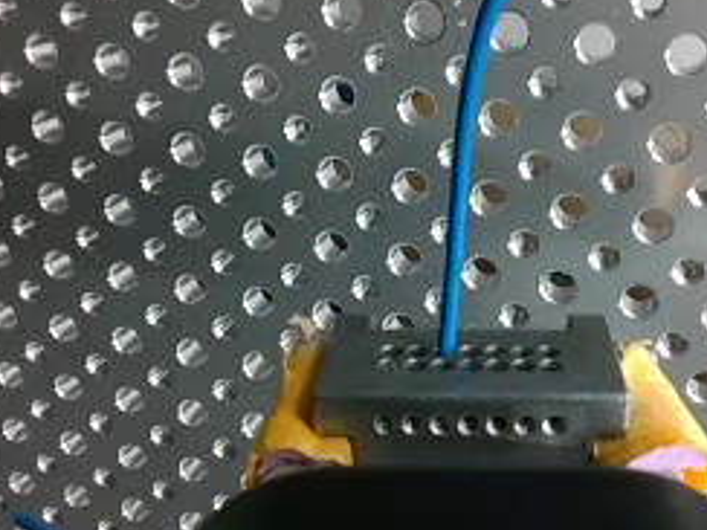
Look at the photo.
Which has more distance from the camera: point 320,7 or point 21,91?
[A] point 21,91
[B] point 320,7
Answer: A
Tell me the distance from the viewpoint to point 525,169.
[A] 208 mm
[B] 131 mm
Answer: A
Guess how far point 88,114 is from the lens.
[A] 75 mm
[B] 239 mm
[C] 162 mm
[D] 110 mm
Answer: B
Estimate the distance that separates point 354,444 and point 525,169.
[A] 62 mm
[B] 109 mm
Answer: B
the depth at point 354,444?
[A] 62 mm
[B] 118 mm
Answer: B
